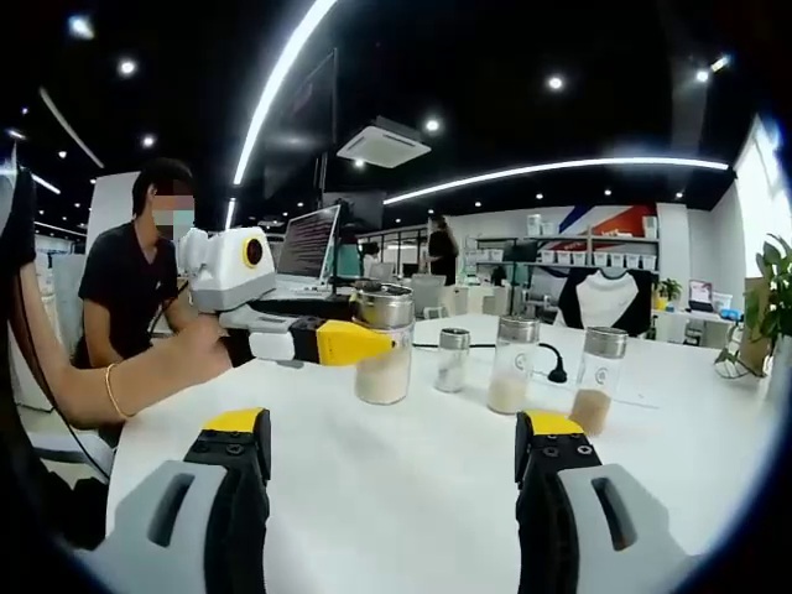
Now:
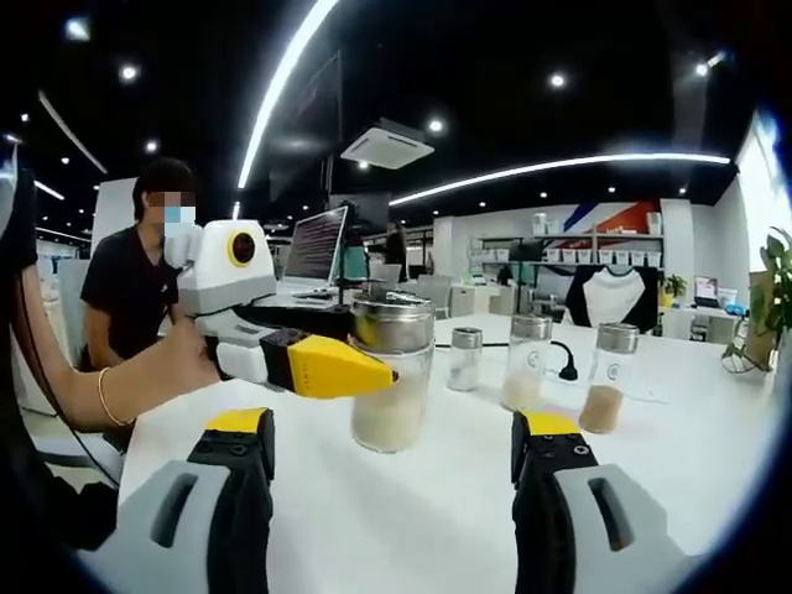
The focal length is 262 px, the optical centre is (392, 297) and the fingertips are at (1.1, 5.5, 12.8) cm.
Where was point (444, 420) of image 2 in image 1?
[432, 419]
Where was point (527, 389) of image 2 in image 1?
[514, 390]
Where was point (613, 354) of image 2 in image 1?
[601, 358]
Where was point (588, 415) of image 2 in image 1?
[576, 418]
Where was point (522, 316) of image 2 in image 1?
[510, 318]
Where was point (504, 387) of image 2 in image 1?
[490, 389]
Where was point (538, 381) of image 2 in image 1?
[526, 383]
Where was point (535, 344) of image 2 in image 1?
[522, 346]
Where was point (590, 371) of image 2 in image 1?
[578, 375]
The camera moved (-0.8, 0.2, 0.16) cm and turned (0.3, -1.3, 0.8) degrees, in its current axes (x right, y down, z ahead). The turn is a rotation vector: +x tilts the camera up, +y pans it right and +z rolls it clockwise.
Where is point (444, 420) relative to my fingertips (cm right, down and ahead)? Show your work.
In image 1: (432, 419)
Lens distortion: small
With the camera's turn undone = (432, 419) rotated by (-0.3, 1.3, -0.8) degrees = (440, 421)
Disparity in x = 440 - 444 = -4 px, too small to triangulate
Depth by eye ≈ 28.2 cm
Right of the camera ≈ 6.2 cm
Down from the camera ≈ 14.6 cm
From the fingertips = (right, down, depth) - fingertips = (6.2, 14.6, 28.2) - (1.1, 5.5, 12.8) = (5.1, 9.1, 15.4) cm
Would the fingertips close on that exact spot? no
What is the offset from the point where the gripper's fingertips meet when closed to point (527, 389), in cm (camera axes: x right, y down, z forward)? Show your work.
In image 1: (514, 390)
Lens distortion: too large to triangulate
Depth by eye ≈ 27.5 cm
Right of the camera ≈ 16.5 cm
Down from the camera ≈ 11.2 cm
From the fingertips = (right, down, depth) - fingertips = (16.5, 11.2, 27.5) - (1.1, 5.5, 12.8) = (15.4, 5.7, 14.7) cm
Would the fingertips close on that exact spot? no
